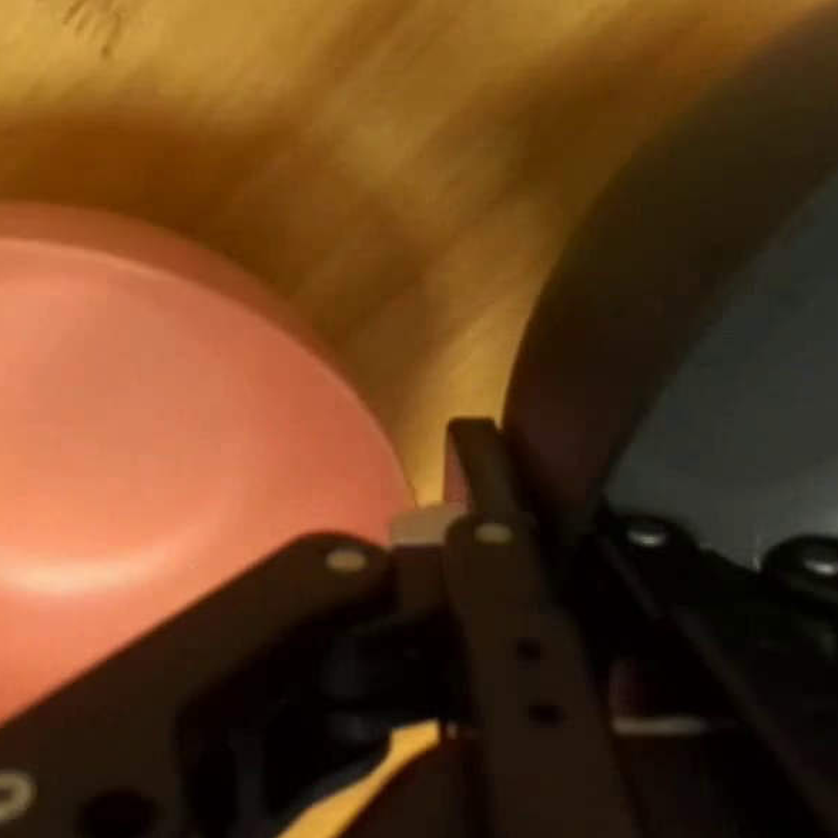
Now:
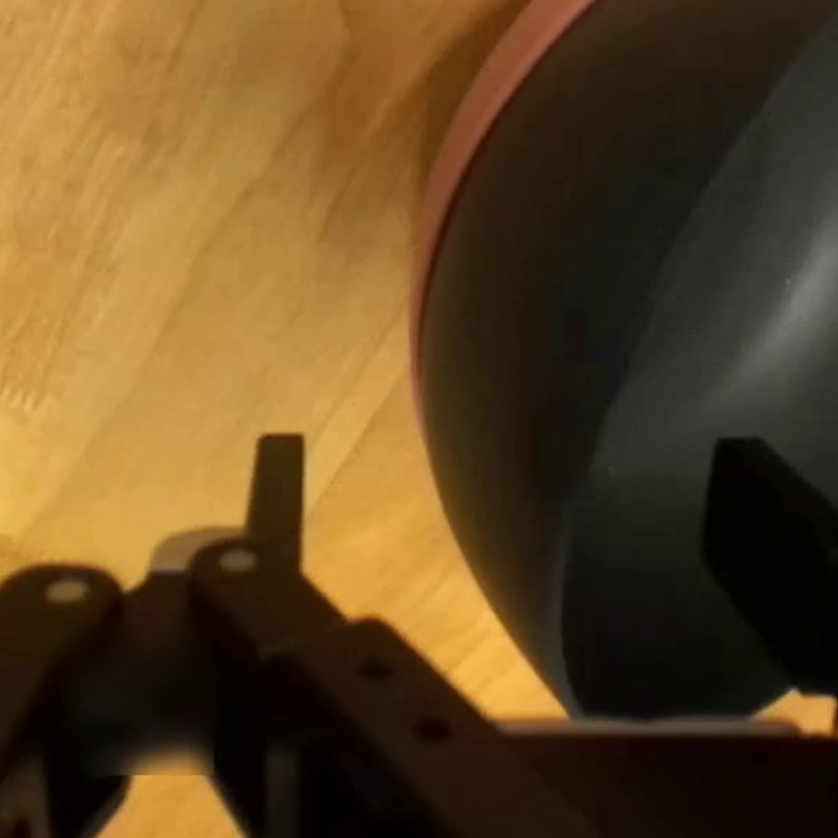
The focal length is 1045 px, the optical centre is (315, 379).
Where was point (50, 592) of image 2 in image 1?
on the gripper
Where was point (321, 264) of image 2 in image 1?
out of view
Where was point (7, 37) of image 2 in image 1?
out of view
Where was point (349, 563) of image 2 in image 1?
out of view
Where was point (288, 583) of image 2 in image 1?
on the gripper
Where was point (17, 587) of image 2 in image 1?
on the gripper
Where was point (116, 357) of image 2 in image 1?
out of view
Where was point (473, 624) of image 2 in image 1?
out of view
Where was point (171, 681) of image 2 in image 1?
on the gripper
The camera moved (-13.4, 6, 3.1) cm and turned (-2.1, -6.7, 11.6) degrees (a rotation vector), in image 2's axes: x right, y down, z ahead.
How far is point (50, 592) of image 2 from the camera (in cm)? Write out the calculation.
In image 1: it moves with the camera, so can't triangulate
Estimated depth ~ 11.2 cm
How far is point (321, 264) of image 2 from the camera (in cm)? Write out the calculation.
In image 1: out of view, so can't triangulate
Estimated depth ~ 25.8 cm
